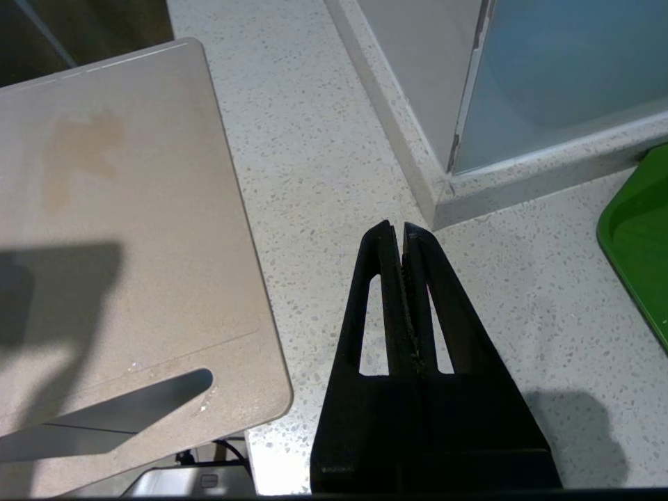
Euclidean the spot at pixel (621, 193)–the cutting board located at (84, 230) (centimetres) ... 42
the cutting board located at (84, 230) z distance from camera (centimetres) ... 37
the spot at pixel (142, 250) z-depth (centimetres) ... 35
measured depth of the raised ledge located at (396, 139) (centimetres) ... 36
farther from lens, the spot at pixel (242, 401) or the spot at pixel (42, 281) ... spot at pixel (42, 281)
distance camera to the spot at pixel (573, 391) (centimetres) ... 28
